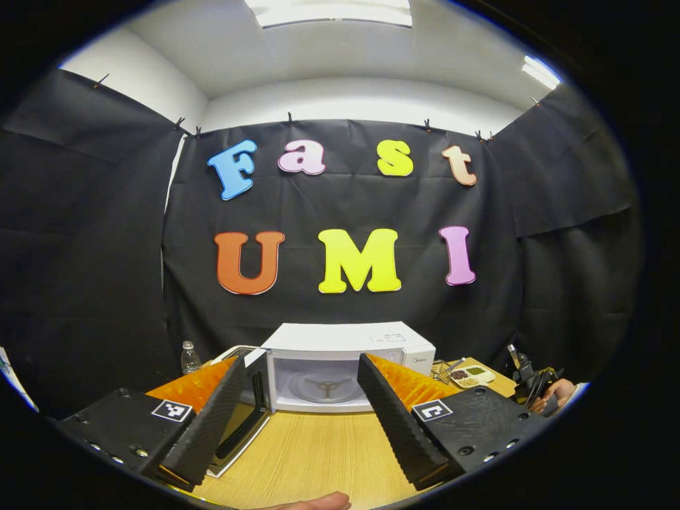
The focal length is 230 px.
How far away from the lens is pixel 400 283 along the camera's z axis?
0.894 meters

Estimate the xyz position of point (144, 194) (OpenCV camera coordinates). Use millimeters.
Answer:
(-836, -312, 675)

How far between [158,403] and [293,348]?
42.6cm

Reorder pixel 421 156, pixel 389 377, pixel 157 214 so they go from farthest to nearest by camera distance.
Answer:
pixel 421 156
pixel 157 214
pixel 389 377

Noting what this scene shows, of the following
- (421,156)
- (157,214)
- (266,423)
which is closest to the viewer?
(266,423)

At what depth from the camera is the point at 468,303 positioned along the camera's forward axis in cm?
89.4

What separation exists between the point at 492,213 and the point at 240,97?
2179mm

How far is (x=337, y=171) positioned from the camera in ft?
3.166

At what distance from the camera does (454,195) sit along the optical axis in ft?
3.180

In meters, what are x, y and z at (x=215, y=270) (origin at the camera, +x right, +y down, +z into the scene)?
(-0.513, 0.075, 0.836)

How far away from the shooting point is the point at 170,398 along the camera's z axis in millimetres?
60

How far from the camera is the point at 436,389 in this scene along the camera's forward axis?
0.090 m

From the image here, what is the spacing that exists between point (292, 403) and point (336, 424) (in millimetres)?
127

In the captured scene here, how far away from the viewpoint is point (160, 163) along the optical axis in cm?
74.6

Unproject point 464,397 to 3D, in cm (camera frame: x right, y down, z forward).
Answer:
(6.0, 7.1, 7.1)

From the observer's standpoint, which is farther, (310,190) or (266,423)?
(310,190)

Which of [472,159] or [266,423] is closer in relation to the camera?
[266,423]

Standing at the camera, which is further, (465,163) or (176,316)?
(465,163)

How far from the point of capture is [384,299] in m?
0.880

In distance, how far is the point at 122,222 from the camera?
57.5 cm

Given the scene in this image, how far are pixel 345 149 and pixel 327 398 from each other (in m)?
1.112

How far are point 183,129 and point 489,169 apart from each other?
5.721ft

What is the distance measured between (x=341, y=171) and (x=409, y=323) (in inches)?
31.57
